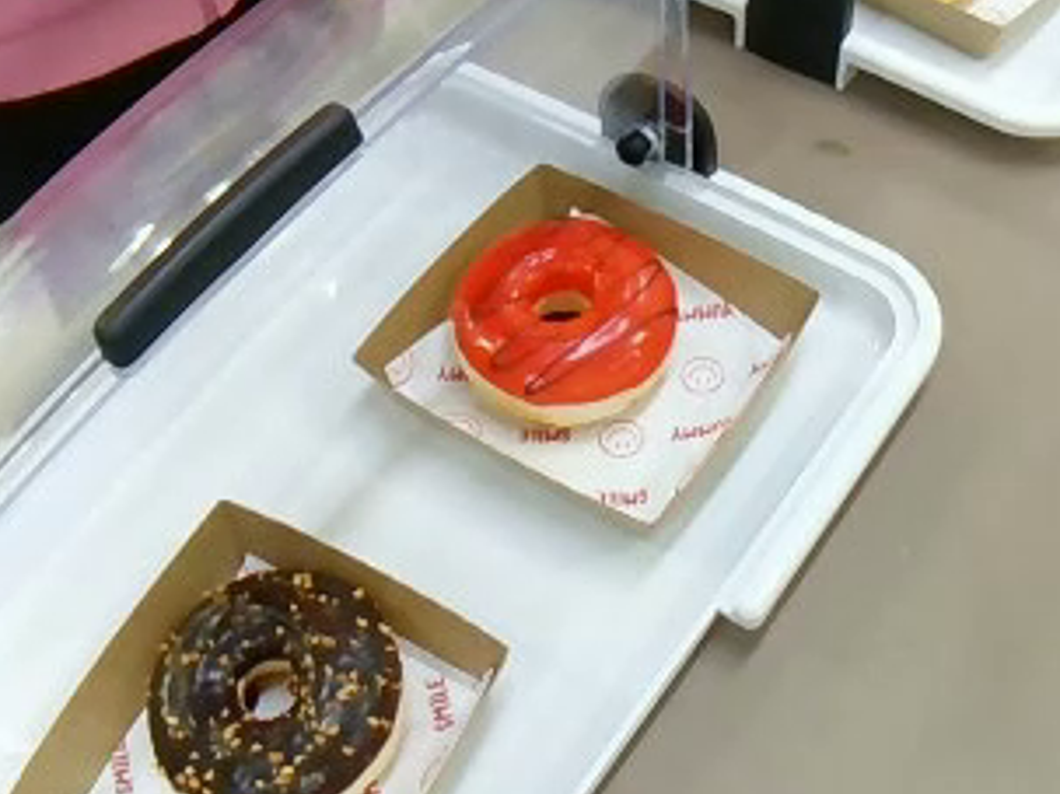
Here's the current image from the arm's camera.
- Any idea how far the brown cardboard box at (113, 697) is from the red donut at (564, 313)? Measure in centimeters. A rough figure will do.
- approx. 23cm
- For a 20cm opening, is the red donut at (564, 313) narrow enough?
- yes
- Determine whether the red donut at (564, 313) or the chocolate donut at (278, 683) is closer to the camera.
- the chocolate donut
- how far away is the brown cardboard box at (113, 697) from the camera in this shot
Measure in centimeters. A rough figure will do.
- approx. 42cm
